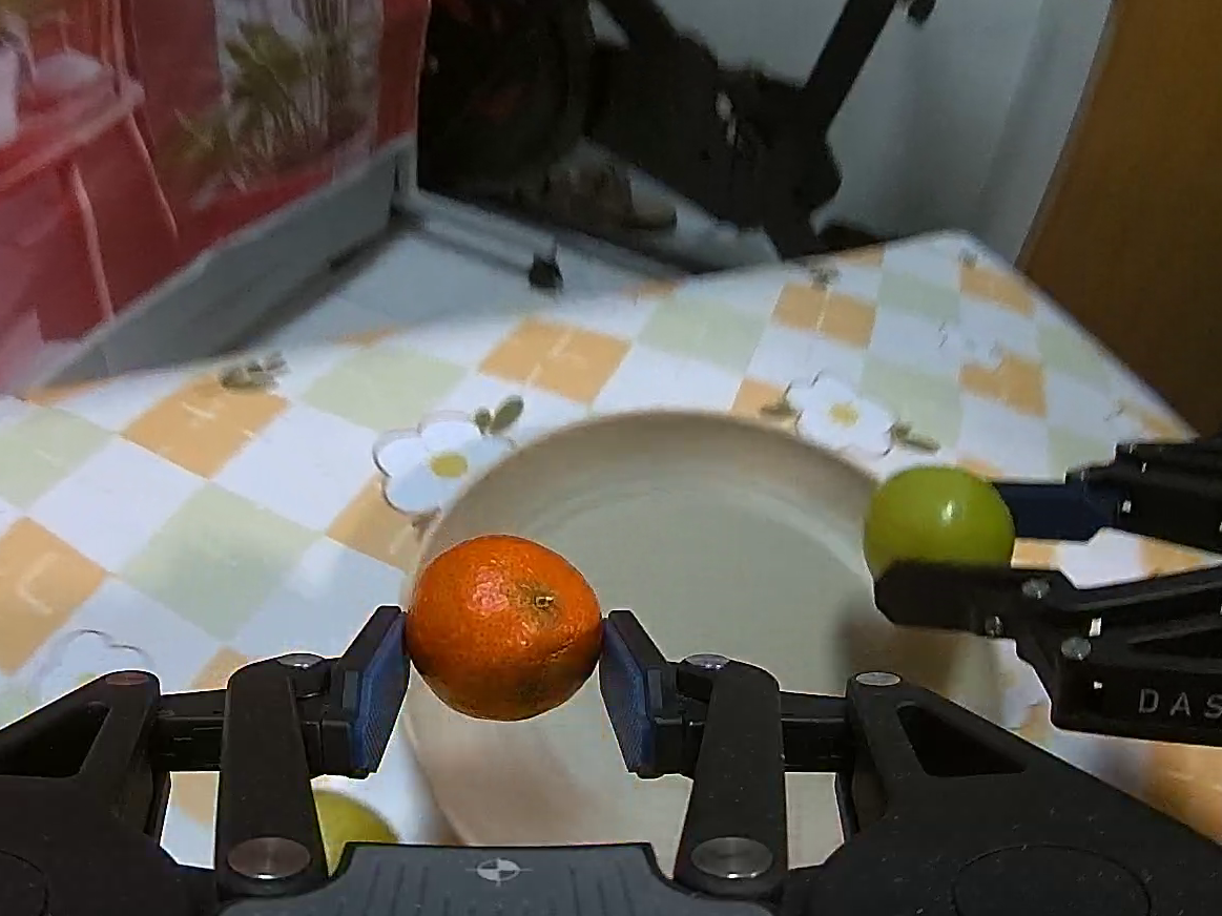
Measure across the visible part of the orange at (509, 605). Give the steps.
Physical span ≈ 3.5 cm
Edge pixels: (482, 717), (526, 540)
Span in the image = sqrt((526 - 482)^2 + (717 - 540)^2) = 182 px
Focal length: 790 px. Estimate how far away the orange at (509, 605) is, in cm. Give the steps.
Distance = focal length * physical span / span in the image = 790 * 3.5 / 182 = 15.2 cm
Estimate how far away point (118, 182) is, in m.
0.741
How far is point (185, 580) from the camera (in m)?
0.261
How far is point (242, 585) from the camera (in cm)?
26.3
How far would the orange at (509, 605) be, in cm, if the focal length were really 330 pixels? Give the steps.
Distance = focal length * physical span / span in the image = 330 * 3.5 / 182 = 6.3 cm
